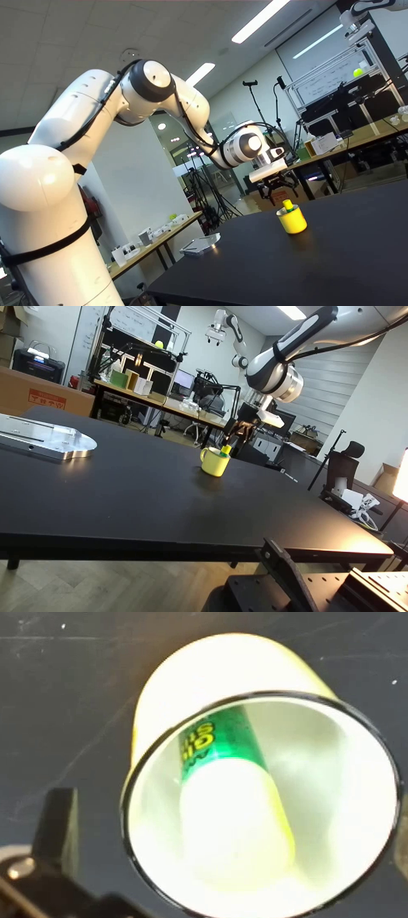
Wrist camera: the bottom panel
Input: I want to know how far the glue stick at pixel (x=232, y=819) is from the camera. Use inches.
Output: About 7.4 inches.
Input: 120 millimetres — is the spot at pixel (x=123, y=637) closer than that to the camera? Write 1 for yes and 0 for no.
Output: 0
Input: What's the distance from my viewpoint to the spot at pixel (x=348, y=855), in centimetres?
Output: Around 22.3 centimetres.
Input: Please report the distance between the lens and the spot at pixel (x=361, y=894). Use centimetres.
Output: Approximately 34.6 centimetres.
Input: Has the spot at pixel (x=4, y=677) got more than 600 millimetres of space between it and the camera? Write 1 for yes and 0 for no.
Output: 0
